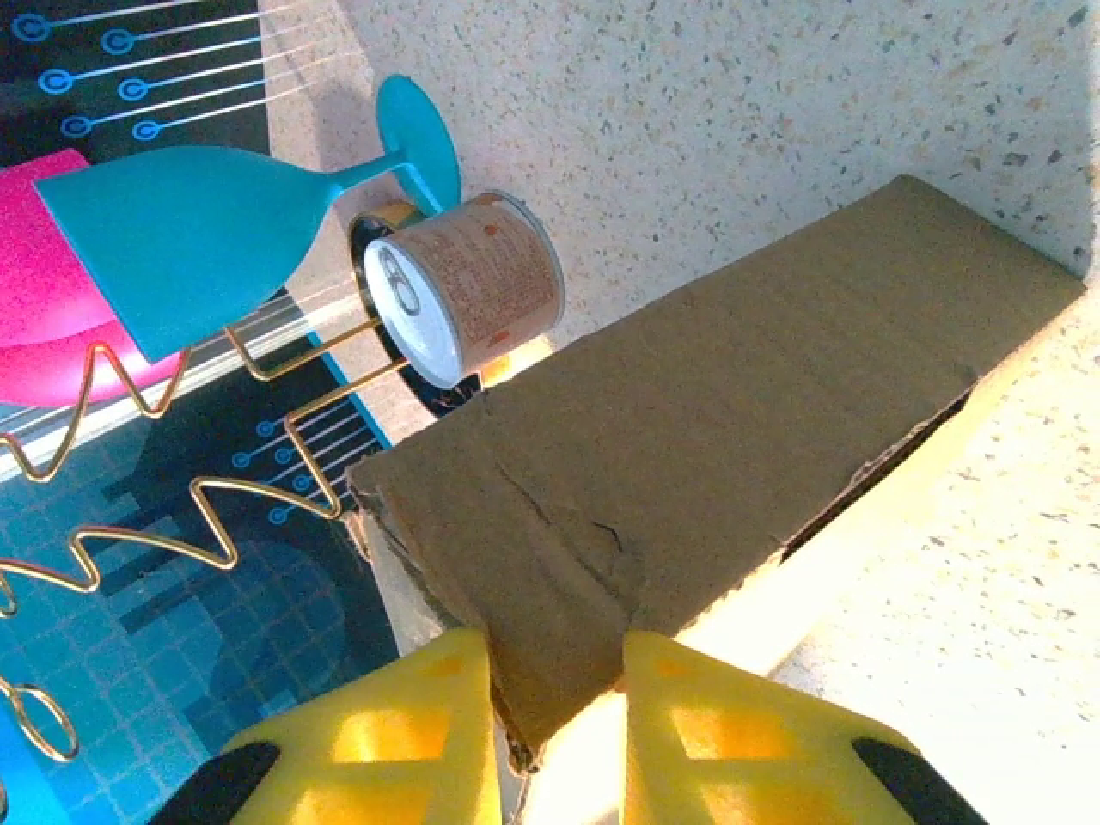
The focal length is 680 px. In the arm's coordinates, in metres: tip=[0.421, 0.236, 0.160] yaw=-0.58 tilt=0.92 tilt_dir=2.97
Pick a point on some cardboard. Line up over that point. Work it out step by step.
Cardboard: at (609, 490)
Going straight down, the gripper lands at: (682, 571)
Gap right in the image ≈ -0.018 m
Gap up in the image ≈ 0.002 m
Image right, in the arm's axes = (cos(yaw), sin(yaw)) = (cos(-0.58), sin(-0.58)) = (0.836, -0.548)
Image up, in the arm's axes = (-sin(yaw), cos(yaw)) = (0.548, 0.836)
Move = gap right × image right + gap up × image up = -0.018 × (0.836, -0.548) + 0.002 × (0.548, 0.836) = (-0.014, 0.012) m
Goal = tip + move = (0.421, 0.236) + (-0.014, 0.012) = (0.407, 0.248) m
Length of the move = √((-0.014)² + 0.012²) = 0.018 m
Lined up already (within 0.02 m)? 0.018 < 0.02, so yes
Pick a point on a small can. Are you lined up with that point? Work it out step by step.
Small can: at (468, 284)
Going straight down, the gripper lands at: (682, 571)
Gap right in the image ≈ -0.179 m
Gap up in the image ≈ -0.070 m (as if seen from straight overhead; perspective puts the point's pixel above the landing spot)
Image right, in the arm's axes = (cos(yaw), sin(yaw)) = (cos(-0.58), sin(-0.58)) = (0.836, -0.548)
Image up, in the arm's axes = (-sin(yaw), cos(yaw)) = (0.548, 0.836)
Move = gap right × image right + gap up × image up = -0.179 × (0.836, -0.548) + (-0.070) × (0.548, 0.836) = (-0.188, 0.040) m
Goal = tip + move = (0.421, 0.236) + (-0.188, 0.040) = (0.233, 0.276) m
Length of the move = √((-0.188)² + 0.040²) = 0.192 m
Lined up (within 0.02 m)? 0.192 ≥ 0.02, so no
